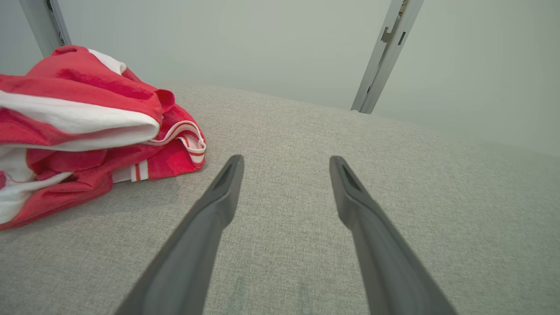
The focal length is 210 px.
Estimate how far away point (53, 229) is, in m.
0.169
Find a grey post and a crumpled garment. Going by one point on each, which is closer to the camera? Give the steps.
Grey post: pixel (385, 57), depth ≈ 60.4 cm
Crumpled garment: pixel (87, 131), depth ≈ 13.9 cm
Depths: 13.9 < 60.4
Closer to the camera: crumpled garment
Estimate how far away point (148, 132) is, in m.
0.155
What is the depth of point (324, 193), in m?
0.235
